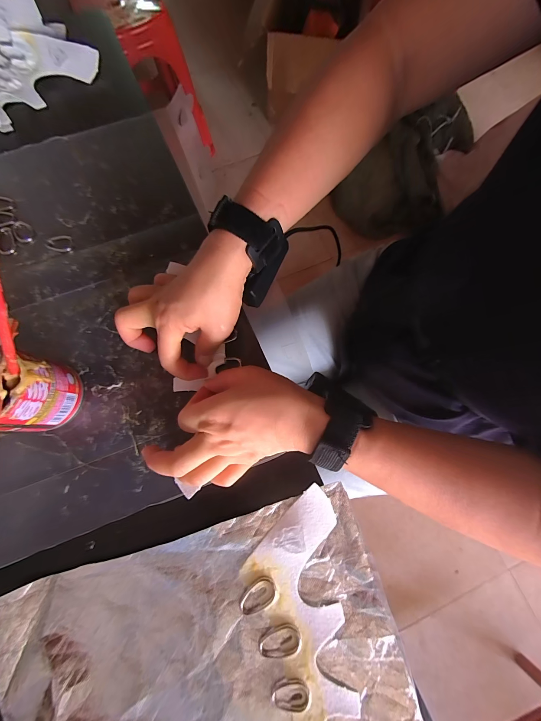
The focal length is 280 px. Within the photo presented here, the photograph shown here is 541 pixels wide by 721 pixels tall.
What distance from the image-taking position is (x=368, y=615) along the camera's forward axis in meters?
0.228

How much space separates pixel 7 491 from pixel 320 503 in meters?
0.275

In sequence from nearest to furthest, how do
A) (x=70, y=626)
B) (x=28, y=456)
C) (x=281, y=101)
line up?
1. (x=70, y=626)
2. (x=28, y=456)
3. (x=281, y=101)

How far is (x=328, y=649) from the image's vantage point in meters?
0.221

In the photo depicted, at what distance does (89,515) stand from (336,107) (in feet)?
1.215

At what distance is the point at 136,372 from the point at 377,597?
285mm

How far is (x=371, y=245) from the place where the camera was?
3.797ft

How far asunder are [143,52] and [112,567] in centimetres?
138.2

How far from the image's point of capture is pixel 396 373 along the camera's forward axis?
330mm

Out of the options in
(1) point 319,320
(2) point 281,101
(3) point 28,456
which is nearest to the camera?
(3) point 28,456

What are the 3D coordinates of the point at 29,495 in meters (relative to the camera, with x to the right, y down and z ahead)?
(-0.211, 0.119, 0.247)

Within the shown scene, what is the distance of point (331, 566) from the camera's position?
23.5cm

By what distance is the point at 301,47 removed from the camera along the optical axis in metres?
1.036

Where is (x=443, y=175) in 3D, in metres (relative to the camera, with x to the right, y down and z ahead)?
(0.649, -0.694, 1.058)

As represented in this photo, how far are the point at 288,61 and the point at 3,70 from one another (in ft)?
3.717

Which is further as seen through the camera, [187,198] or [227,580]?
[187,198]

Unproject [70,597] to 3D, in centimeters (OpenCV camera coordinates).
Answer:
(-16.2, 19.3, 22.9)

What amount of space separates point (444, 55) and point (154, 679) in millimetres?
490

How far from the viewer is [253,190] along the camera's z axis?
0.671 feet

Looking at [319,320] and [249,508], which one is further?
[319,320]

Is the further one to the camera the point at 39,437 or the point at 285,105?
the point at 285,105

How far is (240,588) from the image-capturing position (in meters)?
0.231

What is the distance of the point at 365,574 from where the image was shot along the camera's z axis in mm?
233
